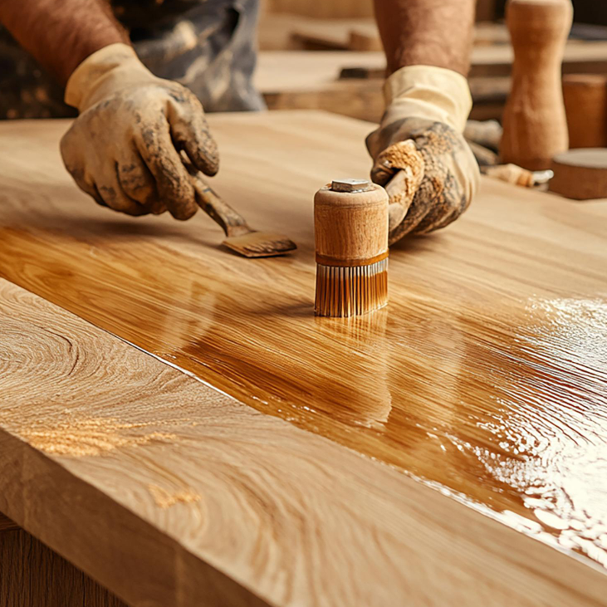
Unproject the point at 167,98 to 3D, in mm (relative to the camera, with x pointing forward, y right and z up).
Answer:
(1351, -173, 261)

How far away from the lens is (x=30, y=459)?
768 millimetres

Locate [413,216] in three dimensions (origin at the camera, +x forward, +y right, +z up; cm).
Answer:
(129, 13, 11)

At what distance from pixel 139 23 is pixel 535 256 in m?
1.28

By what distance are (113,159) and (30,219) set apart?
0.63 ft

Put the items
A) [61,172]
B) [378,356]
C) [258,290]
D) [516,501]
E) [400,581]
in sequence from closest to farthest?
[400,581] < [516,501] < [378,356] < [258,290] < [61,172]

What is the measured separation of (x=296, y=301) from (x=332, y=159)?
29.4 inches

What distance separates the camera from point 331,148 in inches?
76.6

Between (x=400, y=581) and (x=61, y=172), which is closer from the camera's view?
(x=400, y=581)

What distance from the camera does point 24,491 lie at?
79 centimetres

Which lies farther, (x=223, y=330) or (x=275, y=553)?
(x=223, y=330)

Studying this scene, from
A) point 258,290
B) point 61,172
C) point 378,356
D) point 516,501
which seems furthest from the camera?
point 61,172

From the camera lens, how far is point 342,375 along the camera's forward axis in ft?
3.07

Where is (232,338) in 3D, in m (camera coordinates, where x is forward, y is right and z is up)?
(1.03, -0.07, -0.03)

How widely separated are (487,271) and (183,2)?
4.18 feet

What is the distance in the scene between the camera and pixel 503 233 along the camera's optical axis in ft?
4.73

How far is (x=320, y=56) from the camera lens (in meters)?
4.04

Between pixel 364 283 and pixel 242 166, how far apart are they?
2.47ft

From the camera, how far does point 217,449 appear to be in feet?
2.51

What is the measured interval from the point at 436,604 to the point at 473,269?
29.0 inches

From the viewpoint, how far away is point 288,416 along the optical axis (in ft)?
2.77

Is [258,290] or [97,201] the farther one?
[97,201]

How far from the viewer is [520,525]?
684 millimetres
